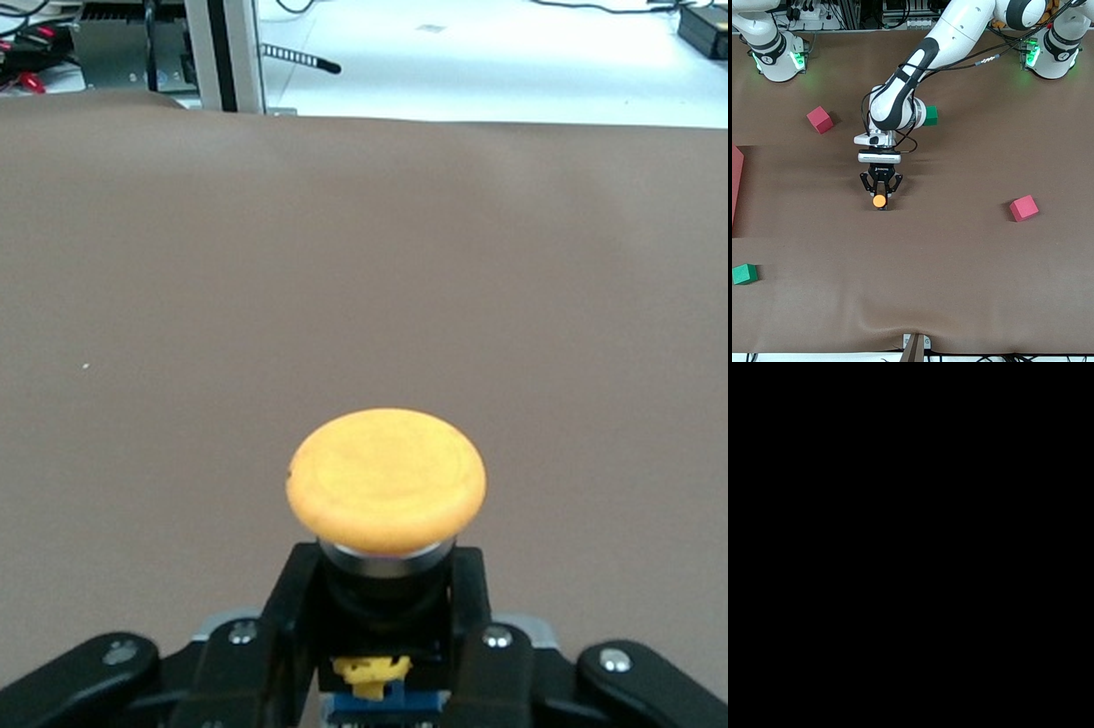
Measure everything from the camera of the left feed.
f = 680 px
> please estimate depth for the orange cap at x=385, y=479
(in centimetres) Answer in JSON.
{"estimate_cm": 12.2}
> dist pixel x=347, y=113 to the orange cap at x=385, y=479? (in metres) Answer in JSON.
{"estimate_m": 0.481}
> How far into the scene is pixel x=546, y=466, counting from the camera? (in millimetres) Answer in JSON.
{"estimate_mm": 247}
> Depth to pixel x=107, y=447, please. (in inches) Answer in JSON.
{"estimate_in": 10.3}
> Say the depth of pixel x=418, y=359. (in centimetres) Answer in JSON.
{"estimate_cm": 29.8}
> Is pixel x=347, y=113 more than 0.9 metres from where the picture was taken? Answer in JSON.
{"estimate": false}
